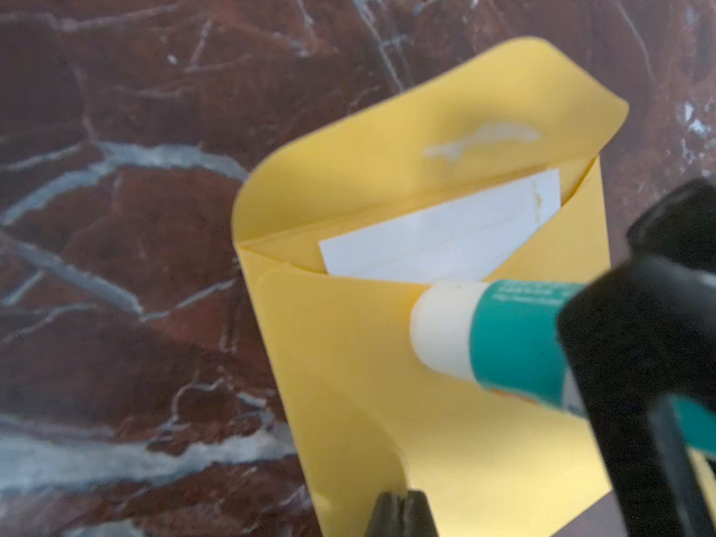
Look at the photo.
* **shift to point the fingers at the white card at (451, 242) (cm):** 1.3 right, then 5.5 up
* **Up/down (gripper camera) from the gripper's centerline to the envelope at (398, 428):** up
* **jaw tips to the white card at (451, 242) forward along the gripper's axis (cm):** 3.2
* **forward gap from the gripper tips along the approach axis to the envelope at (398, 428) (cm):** 1.0
